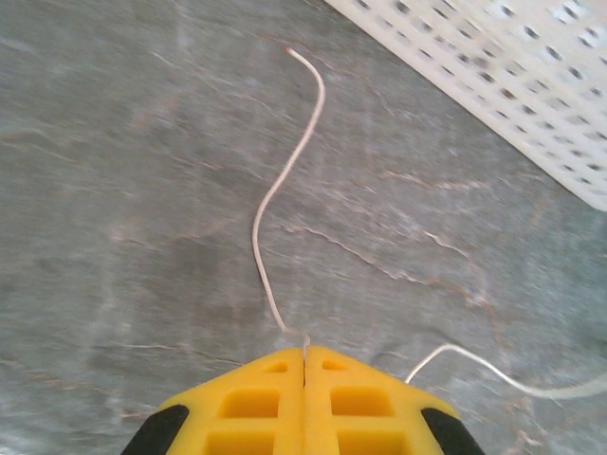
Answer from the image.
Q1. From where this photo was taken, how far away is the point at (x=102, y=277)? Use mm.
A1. 123 mm or so.

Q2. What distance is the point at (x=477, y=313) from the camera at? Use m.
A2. The camera is 0.167 m from the point at (x=477, y=313).

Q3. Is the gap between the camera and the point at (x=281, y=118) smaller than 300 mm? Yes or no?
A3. yes

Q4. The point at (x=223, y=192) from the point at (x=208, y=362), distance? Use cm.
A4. Somewhere around 6.1 cm.

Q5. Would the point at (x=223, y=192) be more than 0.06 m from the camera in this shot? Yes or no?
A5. yes

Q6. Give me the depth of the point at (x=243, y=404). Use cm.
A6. 7.3 cm.

